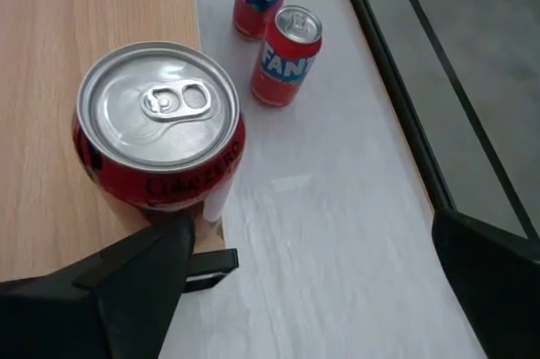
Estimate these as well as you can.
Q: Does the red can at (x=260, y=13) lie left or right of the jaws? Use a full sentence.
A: Aligning the TCP with the red can at (x=260, y=13) requires a shift to the left.
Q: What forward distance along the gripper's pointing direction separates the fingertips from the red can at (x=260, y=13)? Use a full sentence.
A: To be level with the red can at (x=260, y=13), the gripper must still advance 41.5cm.
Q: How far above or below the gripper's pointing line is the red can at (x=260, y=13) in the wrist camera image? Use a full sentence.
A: In the gripper's frame, the red can at (x=260, y=13) sits relative to its pointing line, up or down, at 10.1cm up.
